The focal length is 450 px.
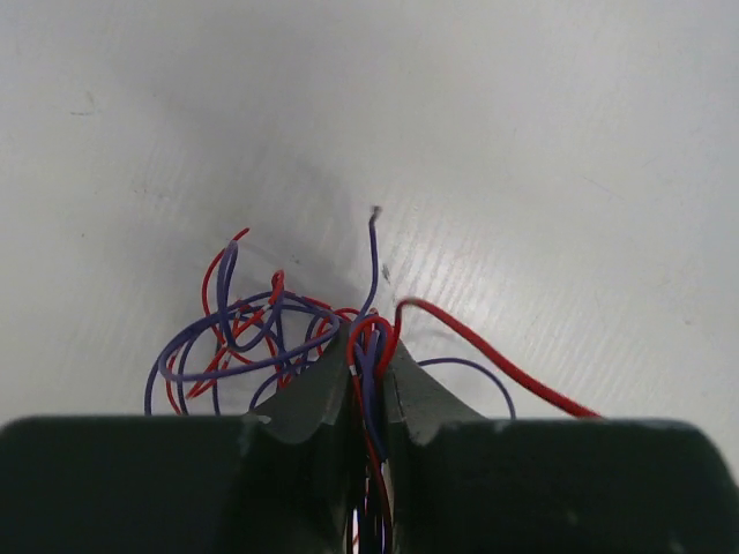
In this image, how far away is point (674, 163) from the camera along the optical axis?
0.177 meters

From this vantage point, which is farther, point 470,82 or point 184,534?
point 470,82

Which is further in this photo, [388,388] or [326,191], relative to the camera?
[326,191]

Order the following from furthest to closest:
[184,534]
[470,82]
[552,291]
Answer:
1. [552,291]
2. [470,82]
3. [184,534]

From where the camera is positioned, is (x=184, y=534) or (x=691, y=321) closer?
(x=184, y=534)

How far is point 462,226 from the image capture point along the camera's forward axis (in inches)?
6.68

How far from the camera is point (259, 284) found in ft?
0.536

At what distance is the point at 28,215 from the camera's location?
0.149 metres

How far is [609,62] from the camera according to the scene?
165mm

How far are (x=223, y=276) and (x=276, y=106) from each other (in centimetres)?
6.1

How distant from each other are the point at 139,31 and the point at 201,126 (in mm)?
33

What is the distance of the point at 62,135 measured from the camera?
14.6cm

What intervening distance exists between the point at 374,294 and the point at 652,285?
11.7 cm

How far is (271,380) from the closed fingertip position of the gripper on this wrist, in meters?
0.044

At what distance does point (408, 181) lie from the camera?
0.537 feet

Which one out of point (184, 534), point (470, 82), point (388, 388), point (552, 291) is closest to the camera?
point (184, 534)

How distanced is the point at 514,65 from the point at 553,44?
0.054 feet

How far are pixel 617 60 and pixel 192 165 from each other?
15.8 centimetres

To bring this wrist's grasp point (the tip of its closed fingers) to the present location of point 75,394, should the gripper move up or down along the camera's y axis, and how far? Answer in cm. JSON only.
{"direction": "down", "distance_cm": 2.3}

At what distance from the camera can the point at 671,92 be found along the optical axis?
0.171 metres

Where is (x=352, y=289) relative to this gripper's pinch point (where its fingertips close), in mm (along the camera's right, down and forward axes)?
(-6, -15, 19)

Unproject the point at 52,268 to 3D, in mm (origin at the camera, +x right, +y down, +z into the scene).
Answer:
(-109, -5, 153)

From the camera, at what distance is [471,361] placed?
18.1cm

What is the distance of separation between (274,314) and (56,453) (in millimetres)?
132

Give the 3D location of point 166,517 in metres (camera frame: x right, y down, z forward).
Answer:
(-0.014, 0.015, 0.030)

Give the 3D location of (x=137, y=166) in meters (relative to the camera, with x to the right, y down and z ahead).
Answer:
(-0.078, -0.039, 0.150)

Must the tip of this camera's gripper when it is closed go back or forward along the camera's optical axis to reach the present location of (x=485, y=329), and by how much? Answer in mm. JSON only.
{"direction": "forward", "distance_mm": 30}
